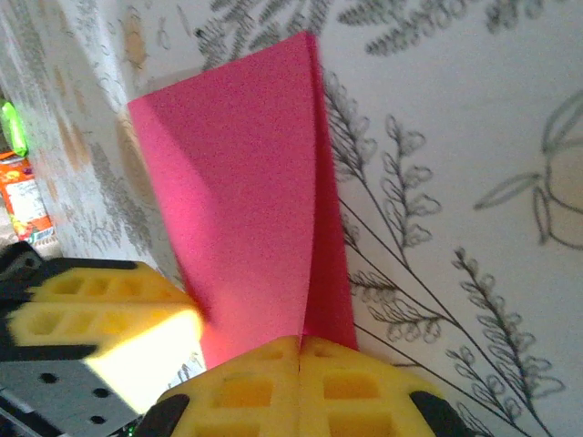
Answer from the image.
pixel of the orange packet	(27, 205)
